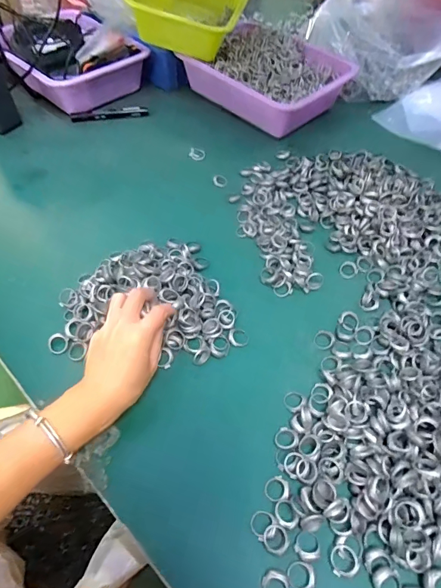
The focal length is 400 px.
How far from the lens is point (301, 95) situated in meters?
0.726

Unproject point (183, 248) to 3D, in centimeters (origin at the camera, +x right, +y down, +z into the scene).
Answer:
(-5.0, -6.3, 55.7)

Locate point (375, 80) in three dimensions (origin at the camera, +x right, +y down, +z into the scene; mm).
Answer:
(315, -435, 823)

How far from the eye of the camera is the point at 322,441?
0.395 meters

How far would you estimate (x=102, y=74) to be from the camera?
0.762 metres

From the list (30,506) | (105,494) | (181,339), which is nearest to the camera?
(105,494)

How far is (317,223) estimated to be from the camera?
599 mm

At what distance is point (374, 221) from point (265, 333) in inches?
9.12

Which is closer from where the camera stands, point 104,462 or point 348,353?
point 104,462

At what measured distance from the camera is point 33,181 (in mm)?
672

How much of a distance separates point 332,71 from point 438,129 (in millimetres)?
231

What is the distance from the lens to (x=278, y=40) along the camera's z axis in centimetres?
78.6

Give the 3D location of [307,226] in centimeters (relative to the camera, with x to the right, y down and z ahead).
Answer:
(12.8, -10.0, 59.7)

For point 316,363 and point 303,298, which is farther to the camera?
point 303,298

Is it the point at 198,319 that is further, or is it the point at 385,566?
the point at 198,319

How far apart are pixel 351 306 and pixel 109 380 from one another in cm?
30.0

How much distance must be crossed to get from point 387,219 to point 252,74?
1.279 feet

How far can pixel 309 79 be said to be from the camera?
29.48 inches

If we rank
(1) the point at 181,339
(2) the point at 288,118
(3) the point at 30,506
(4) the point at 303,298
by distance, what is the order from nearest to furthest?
(1) the point at 181,339 < (4) the point at 303,298 < (2) the point at 288,118 < (3) the point at 30,506

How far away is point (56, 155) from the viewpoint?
2.328ft

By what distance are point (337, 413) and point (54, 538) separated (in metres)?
0.842

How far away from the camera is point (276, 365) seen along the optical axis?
454mm

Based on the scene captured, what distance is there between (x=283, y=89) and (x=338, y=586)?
28.69 inches
